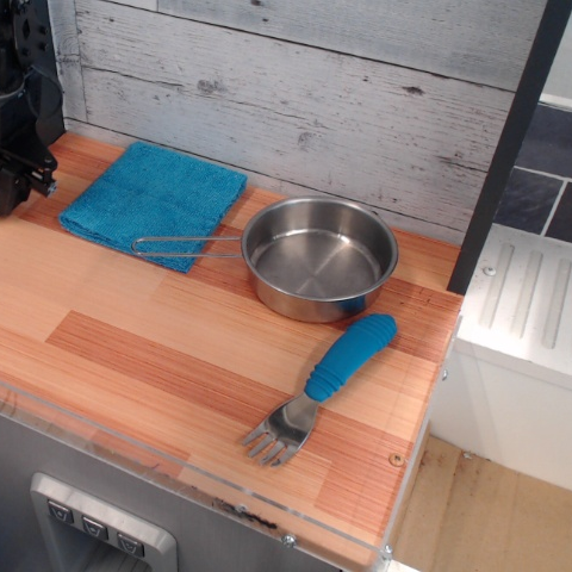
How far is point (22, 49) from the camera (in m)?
0.42
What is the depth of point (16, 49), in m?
0.42
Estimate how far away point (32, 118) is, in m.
0.50
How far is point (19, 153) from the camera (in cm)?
48.3
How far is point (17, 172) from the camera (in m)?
0.49
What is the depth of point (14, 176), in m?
0.49
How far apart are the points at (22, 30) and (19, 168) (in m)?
0.11
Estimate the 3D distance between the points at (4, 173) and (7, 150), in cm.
1.8
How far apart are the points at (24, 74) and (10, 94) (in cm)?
1.6
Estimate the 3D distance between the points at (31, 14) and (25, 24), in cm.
0.8
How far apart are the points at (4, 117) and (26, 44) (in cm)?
5.7
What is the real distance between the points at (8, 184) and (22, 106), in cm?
5.4
